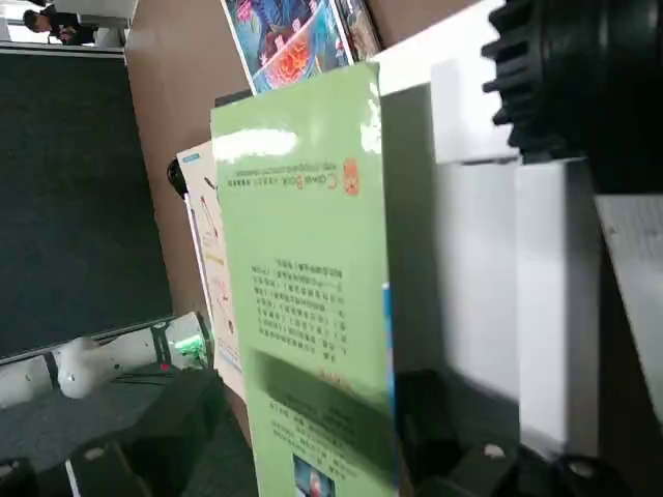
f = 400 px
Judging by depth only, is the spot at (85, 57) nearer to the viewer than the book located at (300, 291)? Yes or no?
No
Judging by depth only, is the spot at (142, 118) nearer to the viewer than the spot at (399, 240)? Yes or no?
No
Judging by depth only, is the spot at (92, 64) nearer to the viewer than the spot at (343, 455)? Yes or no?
No
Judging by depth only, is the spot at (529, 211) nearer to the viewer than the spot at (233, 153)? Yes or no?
Yes
